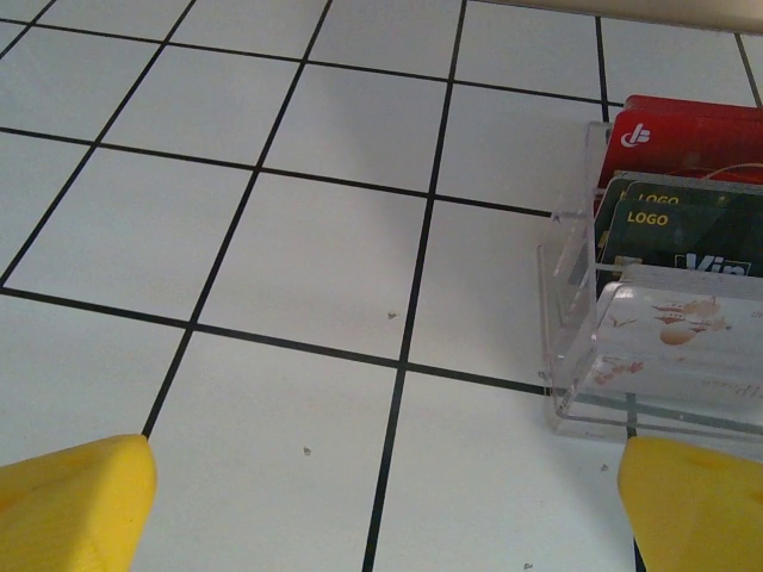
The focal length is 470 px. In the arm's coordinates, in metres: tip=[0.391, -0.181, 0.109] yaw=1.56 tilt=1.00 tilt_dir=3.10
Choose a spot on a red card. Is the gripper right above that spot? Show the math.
Red card: at (650, 142)
Spot straight below the gripper: (369, 513)
Offset right in the picture ≈ 0.107 m
Offset up in the picture ≈ 0.127 m
Picture right, in the arm's axes = (cos(yaw), sin(yaw)) = (cos(1.56), sin(1.56)) = (0.011, 1.000)
Picture up, in the arm's axes = (-sin(yaw), cos(yaw)) = (-1.000, 0.011)
Move = offset right × picture right + offset up × picture up = 0.107 × (0.011, 1.000) + 0.127 × (-1.000, 0.011) = (-0.126, 0.108) m
Target = tip + move = (0.391, -0.181) + (-0.126, 0.108) = (0.265, -0.073) m
Length of the move = √((-0.126)² + 0.108²) = 0.166 m
Lined up (within 0.02 m)? 0.166 ≥ 0.02, so no
